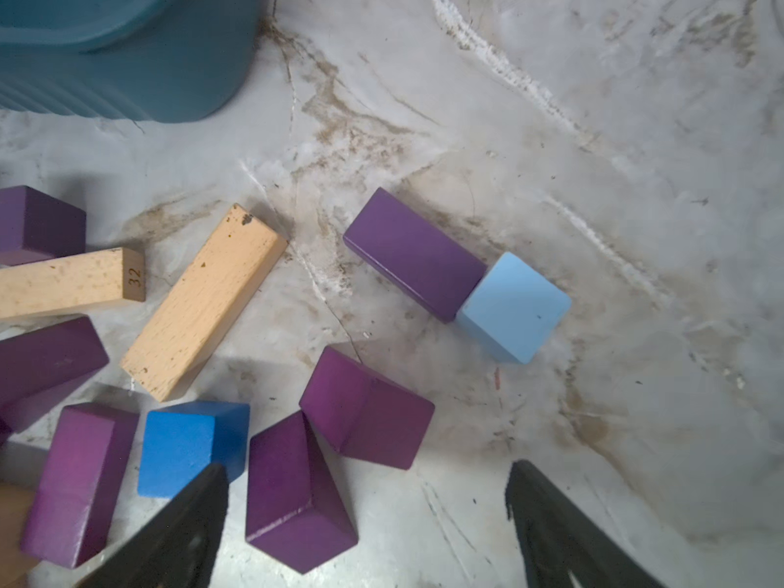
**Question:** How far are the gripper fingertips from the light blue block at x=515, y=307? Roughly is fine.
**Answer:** 3 inches.

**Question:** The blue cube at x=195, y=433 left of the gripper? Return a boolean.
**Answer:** True

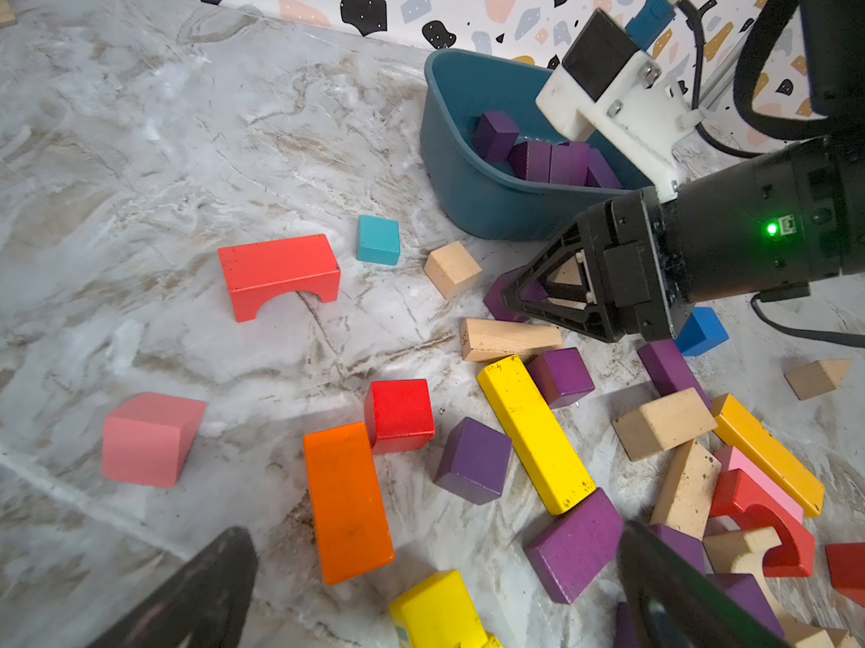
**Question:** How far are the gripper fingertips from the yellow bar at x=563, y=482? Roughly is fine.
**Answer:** 5 inches.

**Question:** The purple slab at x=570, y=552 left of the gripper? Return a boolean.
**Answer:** False

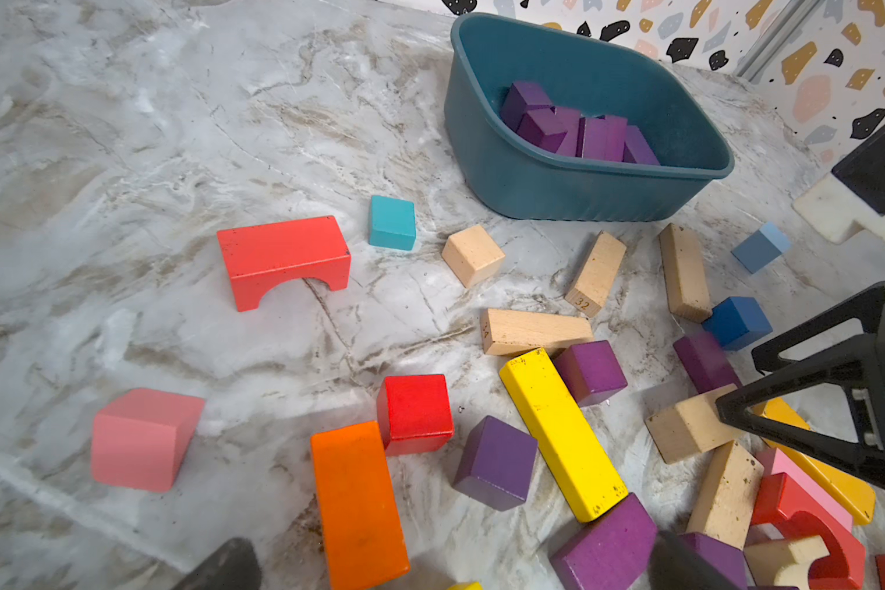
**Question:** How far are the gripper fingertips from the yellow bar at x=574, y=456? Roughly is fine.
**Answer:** 5 inches.

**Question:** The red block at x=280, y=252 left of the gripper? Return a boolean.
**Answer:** True

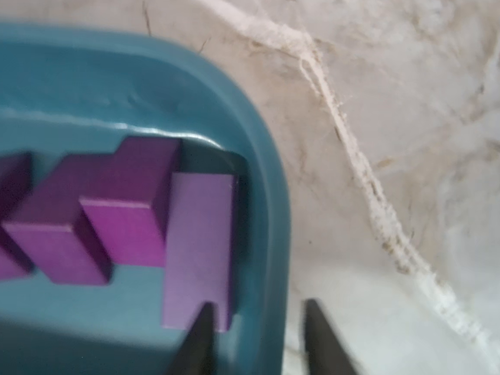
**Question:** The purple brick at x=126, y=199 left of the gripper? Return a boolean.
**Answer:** True

